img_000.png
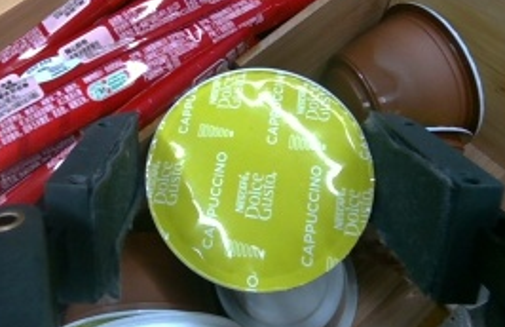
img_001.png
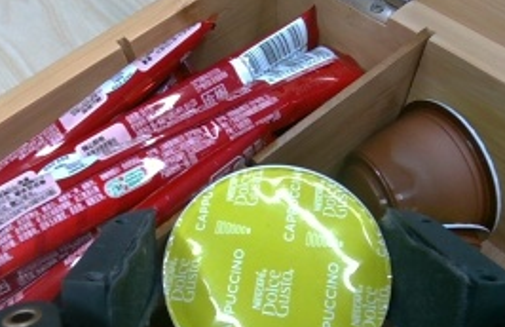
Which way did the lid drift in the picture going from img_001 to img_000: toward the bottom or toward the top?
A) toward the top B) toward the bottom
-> A) toward the top
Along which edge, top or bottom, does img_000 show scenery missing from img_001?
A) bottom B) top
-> A) bottom
